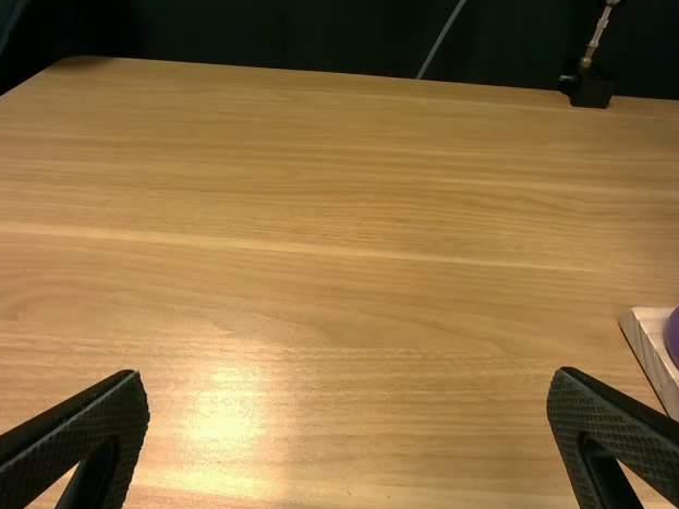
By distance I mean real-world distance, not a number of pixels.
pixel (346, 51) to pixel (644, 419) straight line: 59 centimetres
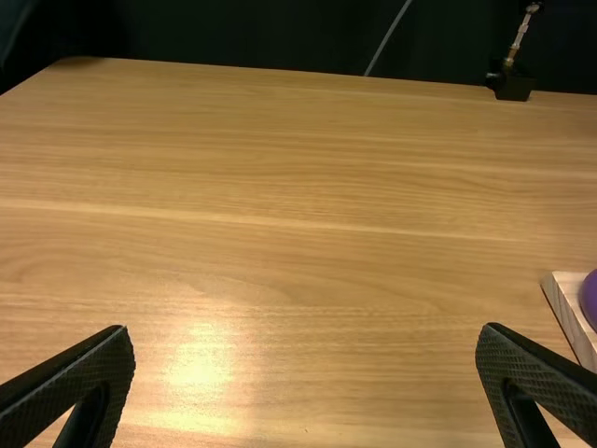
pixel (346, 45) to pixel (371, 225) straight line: 37 centimetres
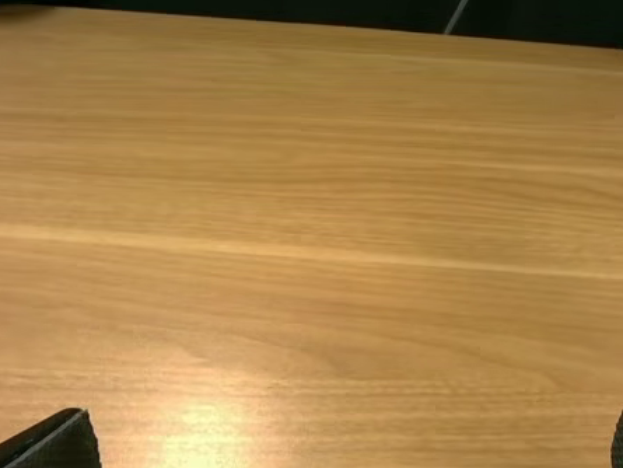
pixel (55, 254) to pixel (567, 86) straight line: 44 centimetres
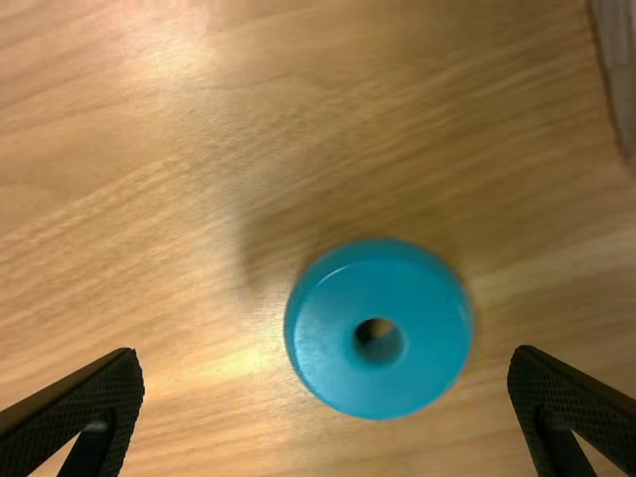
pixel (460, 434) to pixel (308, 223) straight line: 10 centimetres
